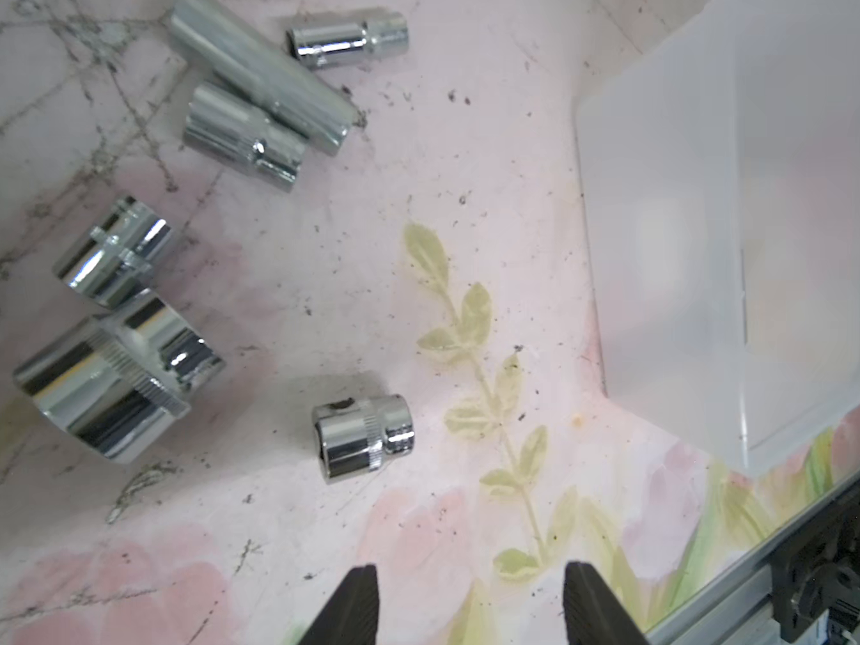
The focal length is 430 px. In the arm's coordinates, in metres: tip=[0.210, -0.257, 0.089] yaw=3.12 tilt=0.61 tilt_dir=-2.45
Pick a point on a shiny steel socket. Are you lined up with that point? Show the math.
Shiny steel socket: at (366, 429)
Where the gripper would land if lowered vertically: (375, 475)
Offset right in the picture ≈ -0.009 m
Offset up in the picture ≈ 0.023 m
Picture right, in the arm's axes = (cos(yaw), sin(yaw)) = (cos(3.12), sin(3.12)) = (-1.000, 0.022)
Picture up, in the arm's axes = (-sin(yaw), cos(yaw)) = (-0.022, -1.000)
Move = offset right × picture right + offset up × picture up = -0.009 × (-1.000, 0.022) + 0.023 × (-0.022, -1.000) = (0.008, -0.023) m
Target = tip + move = (0.210, -0.257) + (0.008, -0.023) = (0.218, -0.280) m
Distance to move = √(0.008² + (-0.023)²) = 0.024 m
Lined up (within 0.02 m)? 0.024 ≥ 0.02, so no
